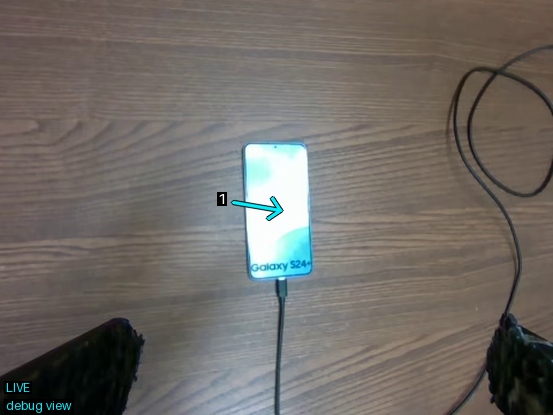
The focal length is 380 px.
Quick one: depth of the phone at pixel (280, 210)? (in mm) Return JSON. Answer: {"answer_mm": 444}
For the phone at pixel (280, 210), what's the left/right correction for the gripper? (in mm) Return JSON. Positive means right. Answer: {"right_mm": -45}
